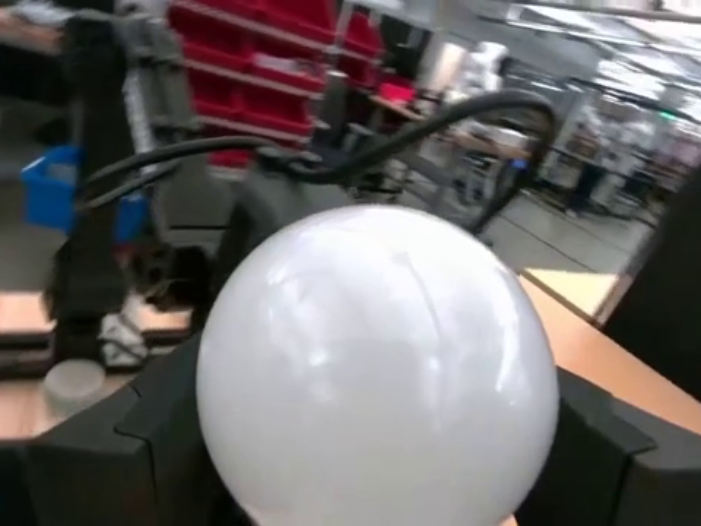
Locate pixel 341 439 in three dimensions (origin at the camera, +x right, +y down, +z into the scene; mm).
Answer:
(-2, 25, 67)

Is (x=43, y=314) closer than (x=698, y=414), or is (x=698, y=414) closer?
(x=43, y=314)

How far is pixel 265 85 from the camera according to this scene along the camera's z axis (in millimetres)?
3165

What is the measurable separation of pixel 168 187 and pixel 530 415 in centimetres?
23.3

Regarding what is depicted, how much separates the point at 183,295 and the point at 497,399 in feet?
0.704

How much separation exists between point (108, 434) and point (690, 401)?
4.124 feet

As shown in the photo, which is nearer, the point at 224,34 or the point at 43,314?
the point at 43,314

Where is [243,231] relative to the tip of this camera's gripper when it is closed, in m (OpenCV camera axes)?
(-0.048, -0.033, 0.093)

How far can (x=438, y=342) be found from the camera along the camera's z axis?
6.9 centimetres

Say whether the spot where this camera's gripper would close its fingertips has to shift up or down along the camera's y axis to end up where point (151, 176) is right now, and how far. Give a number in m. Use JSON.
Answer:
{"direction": "up", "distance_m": 0.068}

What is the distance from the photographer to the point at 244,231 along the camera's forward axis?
203mm

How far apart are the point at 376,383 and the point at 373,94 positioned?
157.94 inches

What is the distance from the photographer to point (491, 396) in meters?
0.069

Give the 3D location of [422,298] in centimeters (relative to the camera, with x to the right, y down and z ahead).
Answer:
(1.0, 0.5, 7.1)

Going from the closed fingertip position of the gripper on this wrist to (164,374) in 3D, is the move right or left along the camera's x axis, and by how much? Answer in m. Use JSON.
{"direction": "left", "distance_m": 0.032}

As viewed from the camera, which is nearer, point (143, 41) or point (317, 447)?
point (317, 447)

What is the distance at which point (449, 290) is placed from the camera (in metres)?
0.072

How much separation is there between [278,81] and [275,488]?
11.105 feet

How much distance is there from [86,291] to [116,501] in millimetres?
536

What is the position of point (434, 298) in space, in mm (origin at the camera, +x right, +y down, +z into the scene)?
(12, 5, 71)

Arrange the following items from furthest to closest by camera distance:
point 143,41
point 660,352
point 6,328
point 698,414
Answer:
point 660,352
point 698,414
point 6,328
point 143,41

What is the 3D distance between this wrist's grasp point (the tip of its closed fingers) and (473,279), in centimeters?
4.3

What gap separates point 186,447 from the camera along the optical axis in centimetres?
7.0

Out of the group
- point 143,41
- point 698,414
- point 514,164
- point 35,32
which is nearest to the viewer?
point 143,41

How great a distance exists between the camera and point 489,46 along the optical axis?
3039 mm

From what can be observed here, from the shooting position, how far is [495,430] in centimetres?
6.9

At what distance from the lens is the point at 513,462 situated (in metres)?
0.070
